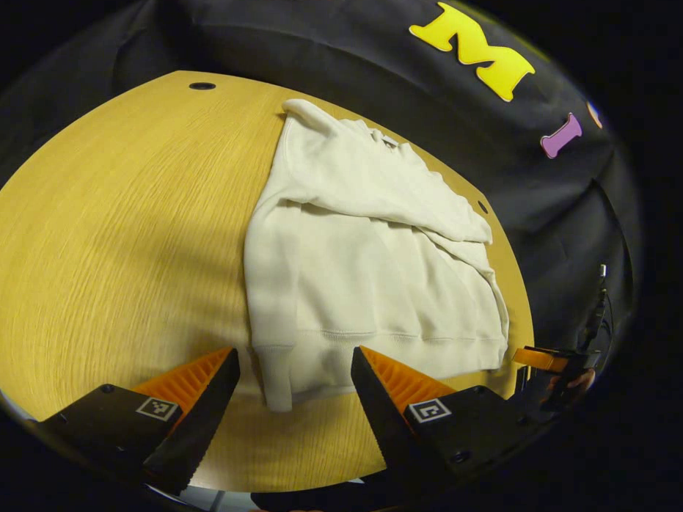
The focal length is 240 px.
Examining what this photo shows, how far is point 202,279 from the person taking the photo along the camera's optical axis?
5.49 inches

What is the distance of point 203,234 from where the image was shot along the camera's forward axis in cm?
15.5

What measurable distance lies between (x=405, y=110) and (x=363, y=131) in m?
0.204

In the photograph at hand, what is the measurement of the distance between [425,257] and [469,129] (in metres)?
0.545

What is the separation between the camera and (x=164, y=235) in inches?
5.39

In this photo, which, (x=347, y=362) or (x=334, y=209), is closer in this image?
(x=347, y=362)

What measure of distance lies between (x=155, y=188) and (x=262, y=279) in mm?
134

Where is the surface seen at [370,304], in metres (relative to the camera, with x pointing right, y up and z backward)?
(0.024, -0.044, -0.187)

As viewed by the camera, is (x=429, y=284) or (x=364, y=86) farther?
(x=364, y=86)

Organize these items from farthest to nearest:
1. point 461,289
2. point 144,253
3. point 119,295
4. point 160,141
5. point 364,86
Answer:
point 364,86
point 461,289
point 160,141
point 144,253
point 119,295

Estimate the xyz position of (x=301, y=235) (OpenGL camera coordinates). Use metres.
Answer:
(-0.034, 0.020, -0.194)

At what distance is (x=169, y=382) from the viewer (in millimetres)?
74

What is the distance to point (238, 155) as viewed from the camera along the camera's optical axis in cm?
21.7

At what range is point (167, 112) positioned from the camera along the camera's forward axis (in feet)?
0.660

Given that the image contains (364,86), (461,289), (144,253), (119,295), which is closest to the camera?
(119,295)

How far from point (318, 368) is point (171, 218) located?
0.170m

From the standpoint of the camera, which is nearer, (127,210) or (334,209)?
(127,210)

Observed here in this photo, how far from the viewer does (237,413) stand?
10.7cm

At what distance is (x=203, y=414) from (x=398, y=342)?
163 millimetres

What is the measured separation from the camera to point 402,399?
8.5cm

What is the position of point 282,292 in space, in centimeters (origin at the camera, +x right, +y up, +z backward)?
(-4.1, -2.9, -15.7)

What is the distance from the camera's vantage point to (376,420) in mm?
90

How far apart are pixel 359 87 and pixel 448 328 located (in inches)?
23.01
